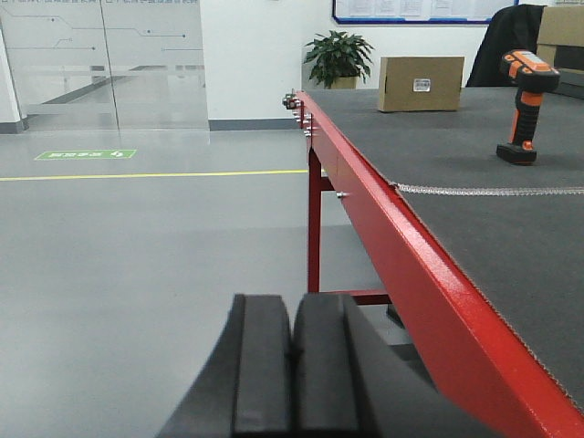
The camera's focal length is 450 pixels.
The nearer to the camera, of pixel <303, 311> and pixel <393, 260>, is pixel <303, 311>.
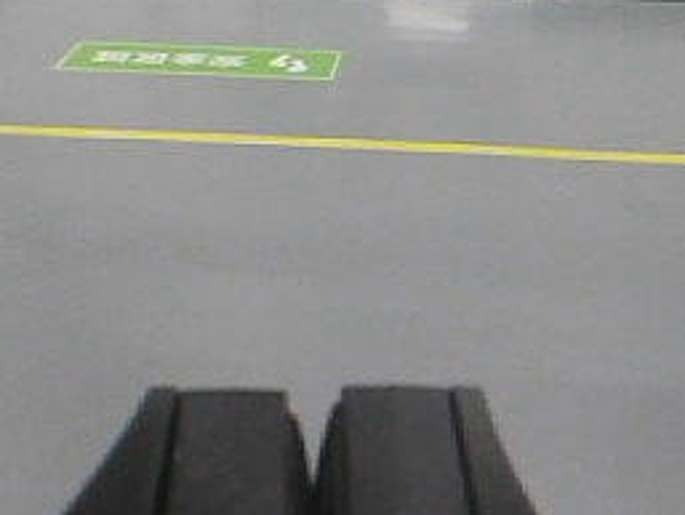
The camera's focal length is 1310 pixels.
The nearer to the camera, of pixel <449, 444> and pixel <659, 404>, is pixel <449, 444>.
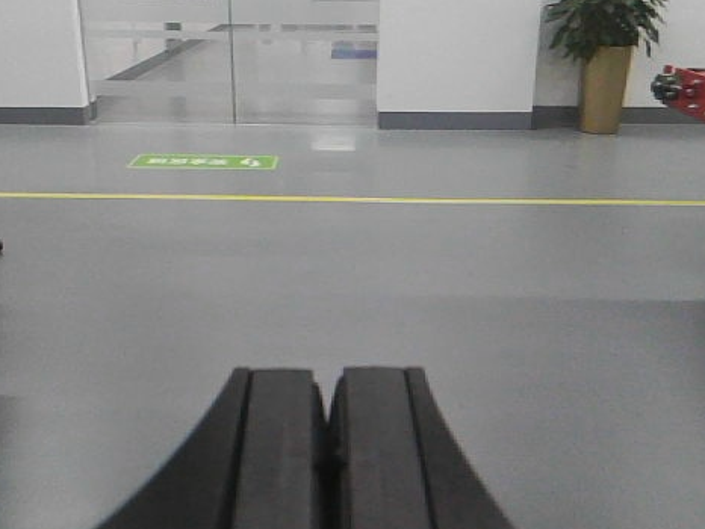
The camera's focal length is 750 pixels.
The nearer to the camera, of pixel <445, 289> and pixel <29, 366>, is pixel <29, 366>.
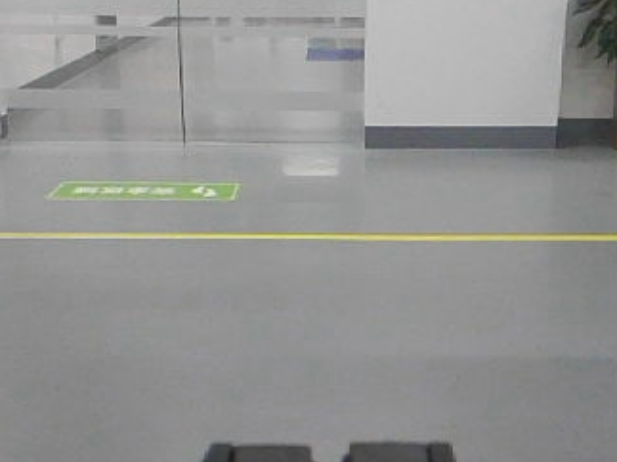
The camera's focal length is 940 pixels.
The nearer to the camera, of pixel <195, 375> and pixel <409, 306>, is pixel <195, 375>.
